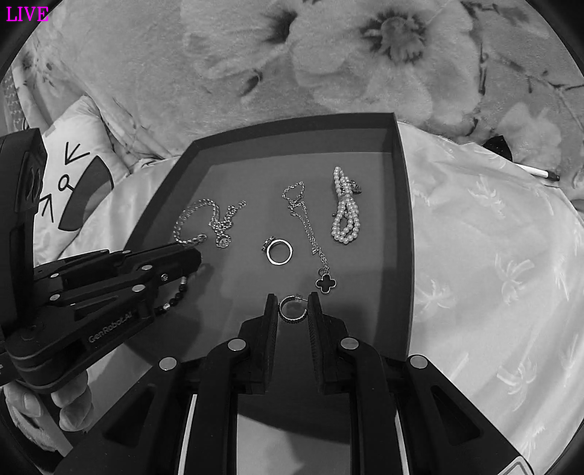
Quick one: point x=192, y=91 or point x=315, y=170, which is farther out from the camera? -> point x=192, y=91
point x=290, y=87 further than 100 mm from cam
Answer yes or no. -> yes
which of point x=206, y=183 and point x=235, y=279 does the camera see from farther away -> point x=206, y=183
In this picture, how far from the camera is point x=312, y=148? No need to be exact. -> about 231 mm
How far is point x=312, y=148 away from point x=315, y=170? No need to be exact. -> about 32 mm
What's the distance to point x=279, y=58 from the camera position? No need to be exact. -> about 203 mm
